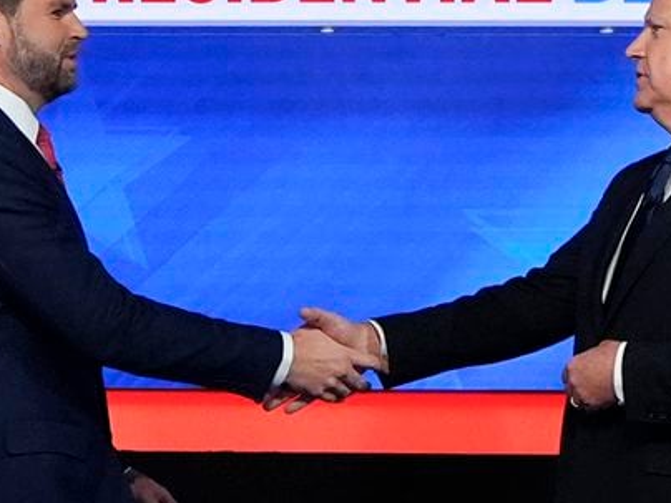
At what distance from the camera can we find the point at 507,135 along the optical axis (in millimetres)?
11649

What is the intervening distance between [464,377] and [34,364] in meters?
6.40

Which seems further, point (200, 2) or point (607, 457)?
point (200, 2)

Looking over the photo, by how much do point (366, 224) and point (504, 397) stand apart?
70 cm

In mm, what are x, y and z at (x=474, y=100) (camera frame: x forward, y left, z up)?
(11595, -399, 435)

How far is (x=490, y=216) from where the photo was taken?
11.7 m

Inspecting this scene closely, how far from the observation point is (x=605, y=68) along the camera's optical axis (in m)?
11.6

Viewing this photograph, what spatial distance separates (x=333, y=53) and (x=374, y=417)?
1.10 metres

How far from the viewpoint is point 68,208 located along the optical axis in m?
5.40

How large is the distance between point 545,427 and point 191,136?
1.50 m

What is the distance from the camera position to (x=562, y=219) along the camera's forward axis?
1163cm

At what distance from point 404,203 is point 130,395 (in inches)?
40.4

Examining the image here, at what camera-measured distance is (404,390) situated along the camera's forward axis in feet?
37.4

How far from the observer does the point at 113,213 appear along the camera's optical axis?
38.6 feet

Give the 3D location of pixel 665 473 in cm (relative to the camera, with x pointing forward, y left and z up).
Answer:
(491, -40, -27)

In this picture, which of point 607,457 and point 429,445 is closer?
point 607,457

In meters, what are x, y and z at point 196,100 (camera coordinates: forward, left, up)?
(11.70, 0.40, 0.44)

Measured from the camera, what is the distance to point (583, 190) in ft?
38.2

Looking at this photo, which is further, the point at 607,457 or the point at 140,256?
the point at 140,256

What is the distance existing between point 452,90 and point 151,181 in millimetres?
927

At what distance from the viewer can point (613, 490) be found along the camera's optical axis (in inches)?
197
